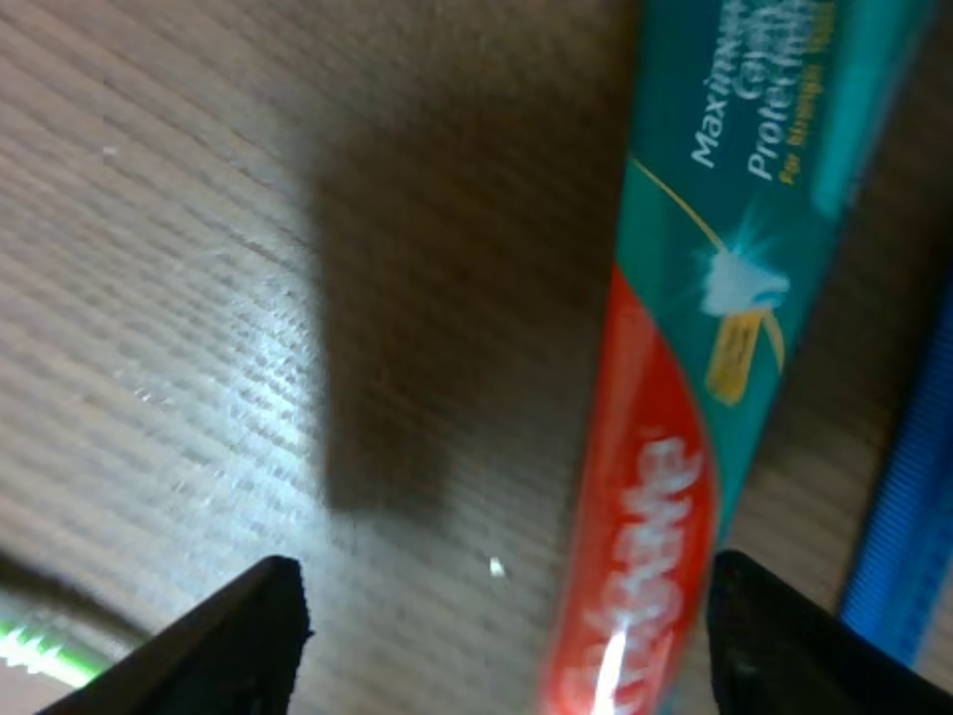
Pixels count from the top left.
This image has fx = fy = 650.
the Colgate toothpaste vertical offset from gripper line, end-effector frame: Up by 0.070 metres
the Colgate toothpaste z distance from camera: 0.068 metres
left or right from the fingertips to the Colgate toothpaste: Right
